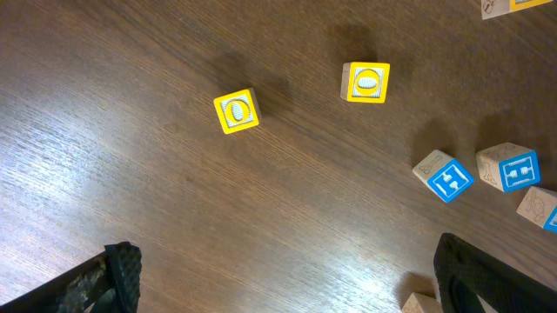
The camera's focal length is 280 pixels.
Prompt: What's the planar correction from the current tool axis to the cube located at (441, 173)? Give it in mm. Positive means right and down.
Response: [139, 45]

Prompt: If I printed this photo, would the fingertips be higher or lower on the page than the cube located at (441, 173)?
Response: lower

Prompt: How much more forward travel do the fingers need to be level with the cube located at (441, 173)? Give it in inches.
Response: 5.4

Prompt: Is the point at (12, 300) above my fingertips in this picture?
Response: no

